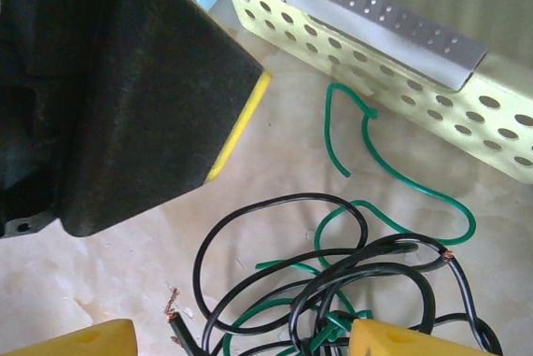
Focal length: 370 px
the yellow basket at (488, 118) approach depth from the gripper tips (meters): 0.085
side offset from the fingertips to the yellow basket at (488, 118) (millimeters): right: 105
